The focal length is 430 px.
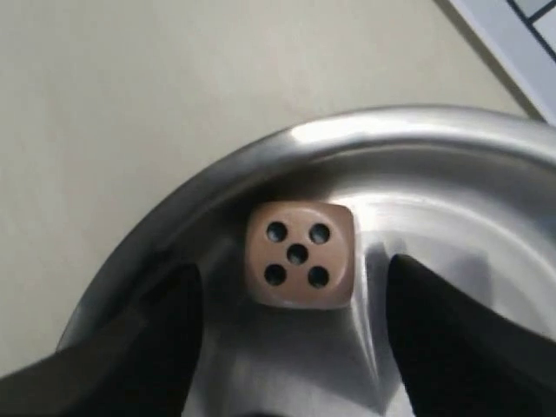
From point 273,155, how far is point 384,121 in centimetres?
2.8

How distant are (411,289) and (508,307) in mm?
62

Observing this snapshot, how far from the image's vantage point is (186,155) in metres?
0.148

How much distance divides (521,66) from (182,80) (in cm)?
11.4

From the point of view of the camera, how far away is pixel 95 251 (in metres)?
0.147

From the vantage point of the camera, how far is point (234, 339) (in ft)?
0.465

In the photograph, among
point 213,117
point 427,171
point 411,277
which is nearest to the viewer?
point 411,277

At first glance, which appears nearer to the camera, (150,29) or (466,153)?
(466,153)

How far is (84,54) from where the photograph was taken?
152 millimetres

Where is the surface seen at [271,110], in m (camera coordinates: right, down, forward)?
(-0.002, -0.028, 0.148)

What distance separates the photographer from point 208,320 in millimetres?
142

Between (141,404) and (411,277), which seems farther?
(411,277)

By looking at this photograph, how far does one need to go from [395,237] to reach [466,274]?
0.083 feet

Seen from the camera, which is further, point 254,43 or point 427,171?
point 254,43

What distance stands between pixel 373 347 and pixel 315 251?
0.048 m

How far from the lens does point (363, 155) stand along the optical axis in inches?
4.34

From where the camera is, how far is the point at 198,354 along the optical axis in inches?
4.44

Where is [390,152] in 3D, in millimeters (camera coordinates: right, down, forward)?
(29, -10, 110)

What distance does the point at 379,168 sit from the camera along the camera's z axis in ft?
0.420

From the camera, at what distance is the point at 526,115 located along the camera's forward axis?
142mm

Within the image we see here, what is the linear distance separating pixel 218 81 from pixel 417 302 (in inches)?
3.85

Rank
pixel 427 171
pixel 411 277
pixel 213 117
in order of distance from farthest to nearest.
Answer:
pixel 213 117
pixel 427 171
pixel 411 277

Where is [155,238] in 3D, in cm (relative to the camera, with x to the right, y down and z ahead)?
(-3.0, 1.2, 10.6)
